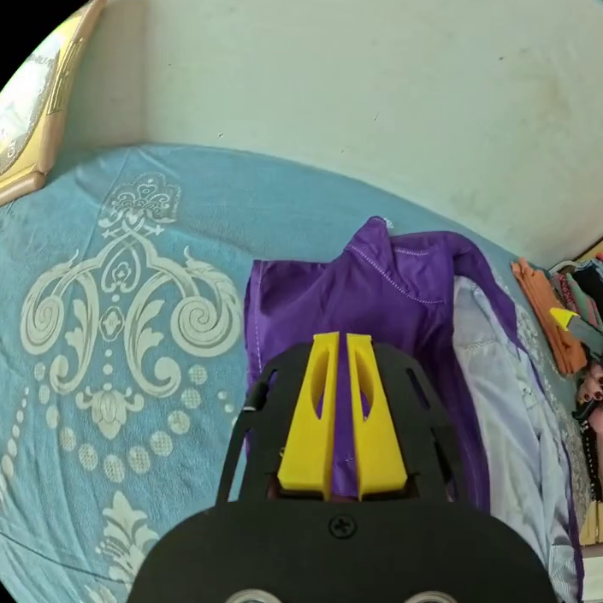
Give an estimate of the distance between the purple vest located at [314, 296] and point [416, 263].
Approximately 20.4 centimeters
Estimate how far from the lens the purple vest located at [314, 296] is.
Approximately 26.8 centimeters
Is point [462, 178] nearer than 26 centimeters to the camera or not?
No
